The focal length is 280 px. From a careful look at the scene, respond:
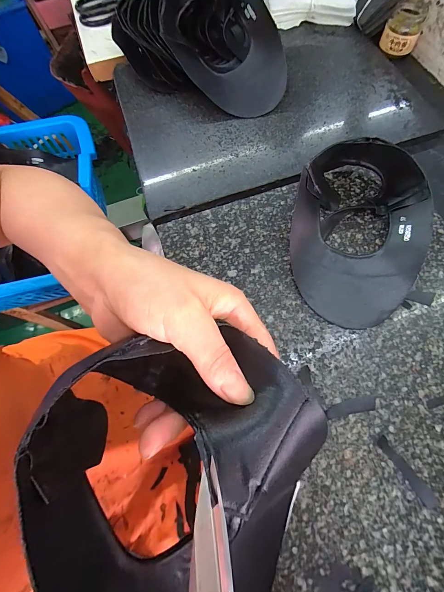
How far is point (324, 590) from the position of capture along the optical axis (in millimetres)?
262

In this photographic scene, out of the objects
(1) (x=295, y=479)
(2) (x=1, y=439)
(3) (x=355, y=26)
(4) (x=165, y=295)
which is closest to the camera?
(4) (x=165, y=295)

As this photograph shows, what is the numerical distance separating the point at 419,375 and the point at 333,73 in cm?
48.1

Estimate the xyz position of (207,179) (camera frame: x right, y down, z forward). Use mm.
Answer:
(-19, -173, 388)

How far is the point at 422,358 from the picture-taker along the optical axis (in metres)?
0.30

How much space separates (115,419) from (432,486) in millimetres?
361

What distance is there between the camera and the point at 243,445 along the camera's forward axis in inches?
6.11

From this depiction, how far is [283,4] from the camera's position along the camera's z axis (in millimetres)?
439

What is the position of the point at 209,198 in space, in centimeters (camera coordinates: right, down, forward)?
(-1.6, -14.0, 37.8)

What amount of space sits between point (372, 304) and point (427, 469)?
15.4 cm

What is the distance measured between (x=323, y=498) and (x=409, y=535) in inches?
2.91

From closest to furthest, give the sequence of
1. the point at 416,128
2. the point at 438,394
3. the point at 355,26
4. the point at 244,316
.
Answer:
the point at 244,316 → the point at 438,394 → the point at 416,128 → the point at 355,26

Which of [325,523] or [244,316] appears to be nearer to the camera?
[244,316]

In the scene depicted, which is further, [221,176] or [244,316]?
[221,176]

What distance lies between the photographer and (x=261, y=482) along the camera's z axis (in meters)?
0.15

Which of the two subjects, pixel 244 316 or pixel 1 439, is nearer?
pixel 244 316

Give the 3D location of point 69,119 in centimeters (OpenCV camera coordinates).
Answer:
(-35.1, -41.6, 62.7)

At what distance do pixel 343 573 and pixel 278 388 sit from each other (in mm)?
212

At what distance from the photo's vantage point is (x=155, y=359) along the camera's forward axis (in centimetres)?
19.1

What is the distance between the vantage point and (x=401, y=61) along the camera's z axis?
1.433ft

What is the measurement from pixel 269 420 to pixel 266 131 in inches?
15.98

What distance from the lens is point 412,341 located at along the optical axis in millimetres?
301

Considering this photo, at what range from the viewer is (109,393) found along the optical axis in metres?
0.44
